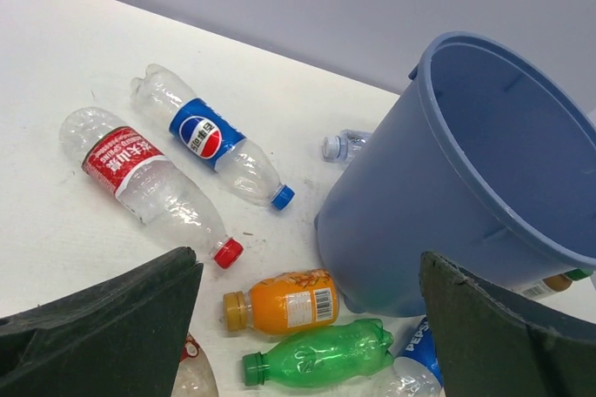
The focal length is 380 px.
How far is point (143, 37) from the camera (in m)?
0.54
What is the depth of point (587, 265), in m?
0.27
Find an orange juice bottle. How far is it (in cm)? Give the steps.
Pixel: (287, 305)
Opposite edges: (224, 318), (336, 291)
Size in the image = √((336 − 224)² + (318 − 291)²) = 115 px
True size ≈ 11.8 cm
Distance = focal length × true size ÷ size in the image = 380 × 11.8 ÷ 115 = 39.0 cm
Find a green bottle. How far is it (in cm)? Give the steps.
Pixel: (331, 353)
Opposite edges: (243, 372), (392, 342)
Size in the image = √((392 − 243)² + (372 − 342)²) = 152 px
True size ≈ 16.0 cm
Distance = focal length × true size ÷ size in the image = 380 × 16.0 ÷ 152 = 40.0 cm
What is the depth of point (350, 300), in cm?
47.2
